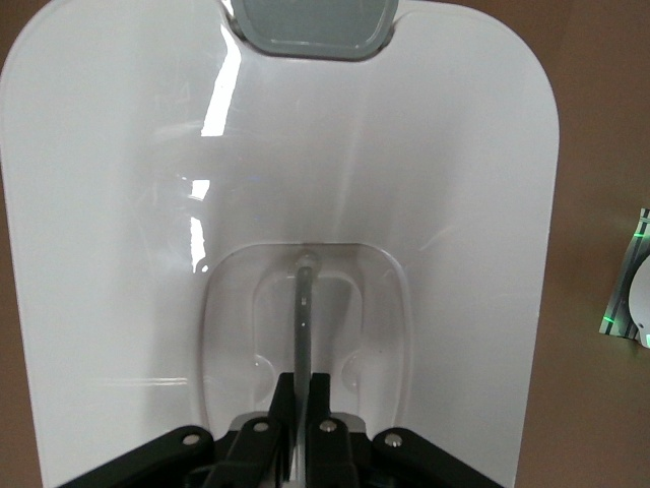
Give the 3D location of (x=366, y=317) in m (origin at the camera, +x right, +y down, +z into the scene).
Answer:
(0.018, 0.034, 0.191)

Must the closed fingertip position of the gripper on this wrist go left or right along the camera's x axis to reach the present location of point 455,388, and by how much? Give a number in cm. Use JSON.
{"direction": "right", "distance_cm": 7.6}

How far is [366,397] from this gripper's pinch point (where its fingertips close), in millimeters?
45

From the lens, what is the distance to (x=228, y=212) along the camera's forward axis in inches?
6.92

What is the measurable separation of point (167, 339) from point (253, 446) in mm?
93

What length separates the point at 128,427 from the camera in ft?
0.588

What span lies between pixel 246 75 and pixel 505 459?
23.0 centimetres

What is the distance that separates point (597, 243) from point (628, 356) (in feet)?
0.650

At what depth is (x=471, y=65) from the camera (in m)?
0.166

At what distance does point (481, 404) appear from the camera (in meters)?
0.204

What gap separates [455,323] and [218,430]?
128mm

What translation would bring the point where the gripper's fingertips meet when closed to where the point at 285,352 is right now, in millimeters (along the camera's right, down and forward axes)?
(-10, -13, 22)

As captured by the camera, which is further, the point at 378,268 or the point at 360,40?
the point at 378,268

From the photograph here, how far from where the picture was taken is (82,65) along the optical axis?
0.483ft

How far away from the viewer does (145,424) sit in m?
0.181

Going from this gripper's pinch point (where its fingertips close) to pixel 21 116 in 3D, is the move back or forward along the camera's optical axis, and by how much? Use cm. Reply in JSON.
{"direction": "back", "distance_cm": 1.9}

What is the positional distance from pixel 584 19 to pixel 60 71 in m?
0.576

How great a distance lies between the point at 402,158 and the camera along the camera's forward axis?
6.91 inches

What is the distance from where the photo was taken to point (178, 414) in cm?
18.5

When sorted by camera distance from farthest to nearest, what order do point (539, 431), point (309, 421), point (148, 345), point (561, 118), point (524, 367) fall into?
point (539, 431)
point (561, 118)
point (524, 367)
point (148, 345)
point (309, 421)

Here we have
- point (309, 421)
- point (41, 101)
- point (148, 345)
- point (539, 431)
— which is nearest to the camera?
point (309, 421)

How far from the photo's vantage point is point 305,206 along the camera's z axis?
179 mm

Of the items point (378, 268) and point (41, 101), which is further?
point (378, 268)

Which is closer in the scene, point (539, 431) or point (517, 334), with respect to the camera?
point (517, 334)

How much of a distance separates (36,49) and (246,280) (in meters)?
0.117

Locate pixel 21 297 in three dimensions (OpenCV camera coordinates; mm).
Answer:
(-125, 20, 159)

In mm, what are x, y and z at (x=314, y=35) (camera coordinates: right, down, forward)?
(-6, -87, 159)
